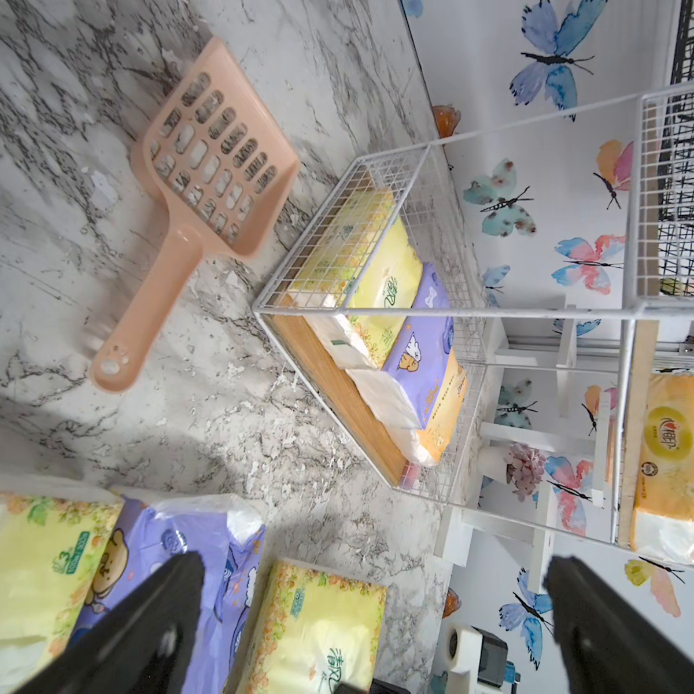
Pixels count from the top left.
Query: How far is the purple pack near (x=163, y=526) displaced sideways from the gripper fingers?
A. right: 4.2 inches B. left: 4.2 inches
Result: B.
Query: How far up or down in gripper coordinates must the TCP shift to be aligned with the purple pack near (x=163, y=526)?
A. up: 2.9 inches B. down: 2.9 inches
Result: B.
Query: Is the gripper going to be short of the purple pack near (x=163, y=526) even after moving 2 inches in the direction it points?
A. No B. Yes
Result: B.
